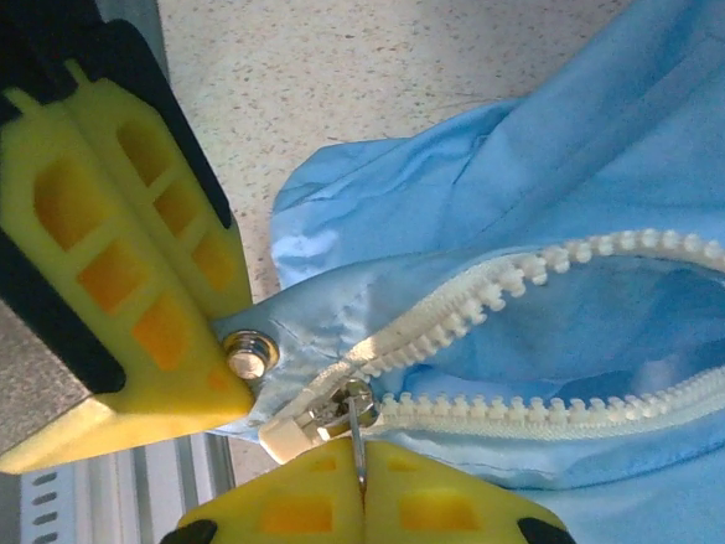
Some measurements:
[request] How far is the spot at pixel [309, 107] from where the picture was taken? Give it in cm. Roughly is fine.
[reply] 31 centimeters
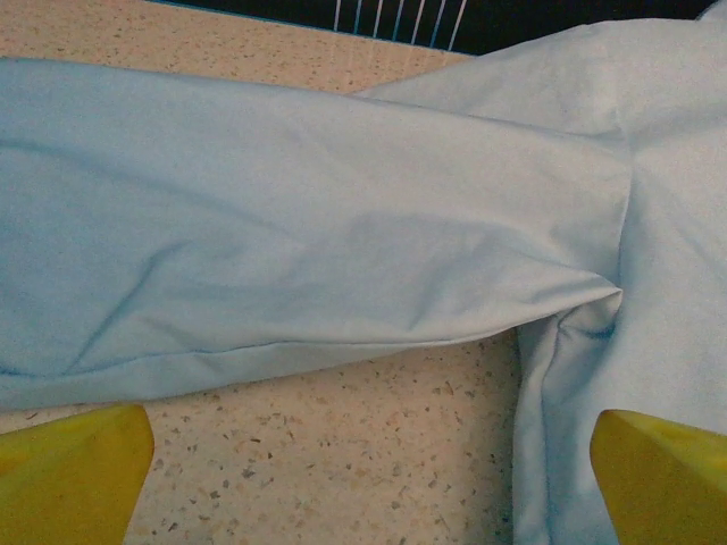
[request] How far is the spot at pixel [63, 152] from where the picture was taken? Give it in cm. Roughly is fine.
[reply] 19 centimeters
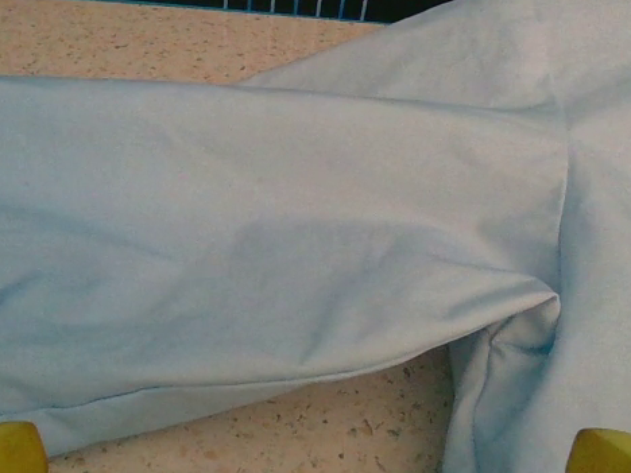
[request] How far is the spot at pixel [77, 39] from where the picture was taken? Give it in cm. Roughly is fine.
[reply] 34 centimeters
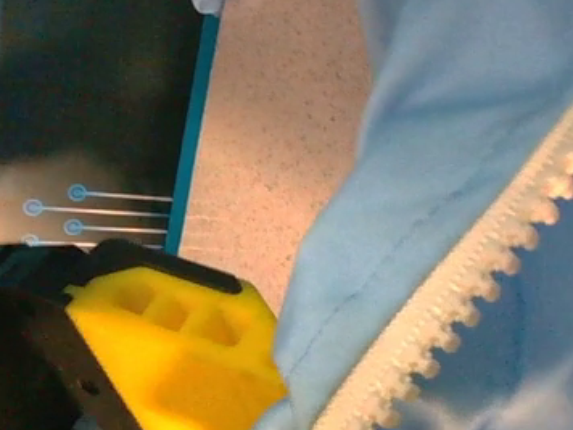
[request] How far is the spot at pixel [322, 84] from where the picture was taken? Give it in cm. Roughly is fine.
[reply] 40 centimeters
